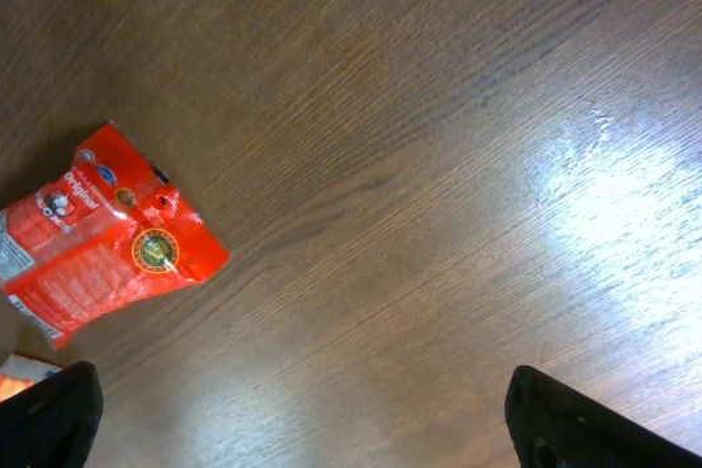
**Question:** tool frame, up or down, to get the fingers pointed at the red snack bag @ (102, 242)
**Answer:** Shift down.

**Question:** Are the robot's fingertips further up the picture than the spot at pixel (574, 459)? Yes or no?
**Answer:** Yes.

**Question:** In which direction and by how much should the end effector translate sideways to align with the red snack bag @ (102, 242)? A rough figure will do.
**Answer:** I'd say 12 cm left.

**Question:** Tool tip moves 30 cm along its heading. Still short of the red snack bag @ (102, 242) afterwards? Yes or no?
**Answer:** no

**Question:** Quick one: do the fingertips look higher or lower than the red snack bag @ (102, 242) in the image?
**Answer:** The fingertips are lower in the image.

